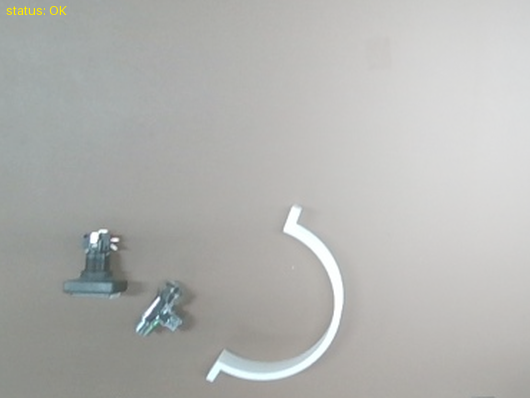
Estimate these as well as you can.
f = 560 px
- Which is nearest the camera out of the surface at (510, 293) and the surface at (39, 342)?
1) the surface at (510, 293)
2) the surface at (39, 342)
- 1
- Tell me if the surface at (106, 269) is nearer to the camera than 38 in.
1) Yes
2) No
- 1
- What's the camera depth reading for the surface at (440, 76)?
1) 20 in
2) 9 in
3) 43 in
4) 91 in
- 1
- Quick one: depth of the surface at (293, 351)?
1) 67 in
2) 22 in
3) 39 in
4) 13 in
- 2
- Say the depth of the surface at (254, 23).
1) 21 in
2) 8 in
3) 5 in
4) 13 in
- 1
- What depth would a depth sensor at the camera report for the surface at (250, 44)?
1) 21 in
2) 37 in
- 1
